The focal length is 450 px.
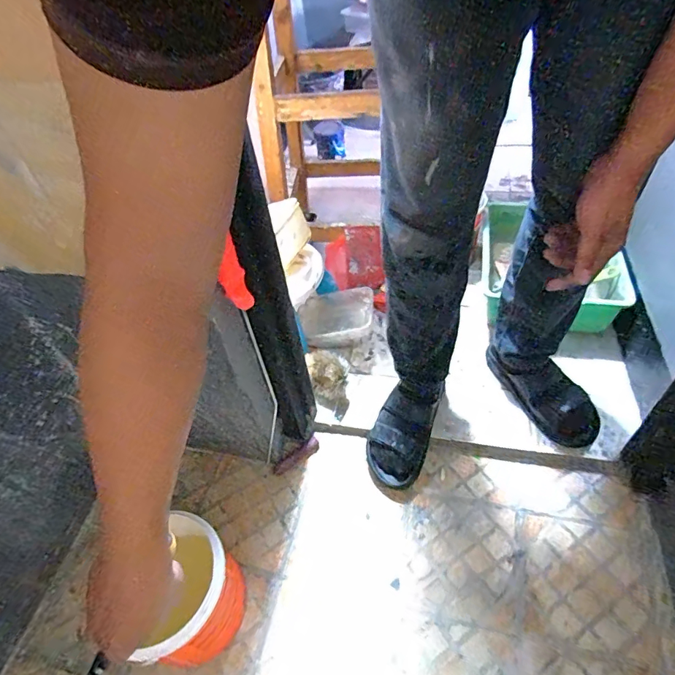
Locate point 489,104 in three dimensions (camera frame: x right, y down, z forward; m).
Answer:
(0.191, -0.291, 0.555)

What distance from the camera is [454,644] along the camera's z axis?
2.385 feet

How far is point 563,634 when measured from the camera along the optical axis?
2.345 ft

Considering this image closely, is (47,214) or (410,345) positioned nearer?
(47,214)

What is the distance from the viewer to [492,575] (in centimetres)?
78.0

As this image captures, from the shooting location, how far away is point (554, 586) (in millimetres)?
761

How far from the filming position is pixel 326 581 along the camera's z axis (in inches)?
31.72

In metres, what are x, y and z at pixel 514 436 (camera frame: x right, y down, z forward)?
(0.372, 0.207, 0.934)

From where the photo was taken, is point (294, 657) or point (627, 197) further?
point (294, 657)

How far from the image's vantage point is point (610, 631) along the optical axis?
70.9cm

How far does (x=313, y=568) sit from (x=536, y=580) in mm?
391

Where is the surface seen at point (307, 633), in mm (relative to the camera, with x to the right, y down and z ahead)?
(-49, 498, 751)

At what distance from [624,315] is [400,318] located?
0.601 meters

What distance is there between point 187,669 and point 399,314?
69.3 cm

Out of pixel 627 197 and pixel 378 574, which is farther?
pixel 378 574

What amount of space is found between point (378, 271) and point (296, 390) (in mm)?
475

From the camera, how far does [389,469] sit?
0.880 meters

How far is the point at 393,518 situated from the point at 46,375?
67.6cm

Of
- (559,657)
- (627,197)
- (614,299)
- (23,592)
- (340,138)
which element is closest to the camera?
(627,197)

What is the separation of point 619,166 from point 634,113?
5.4cm

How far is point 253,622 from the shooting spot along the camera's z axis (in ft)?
2.512

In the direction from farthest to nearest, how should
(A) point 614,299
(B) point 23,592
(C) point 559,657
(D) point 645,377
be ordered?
(A) point 614,299, (D) point 645,377, (B) point 23,592, (C) point 559,657

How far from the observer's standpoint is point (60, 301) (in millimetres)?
742
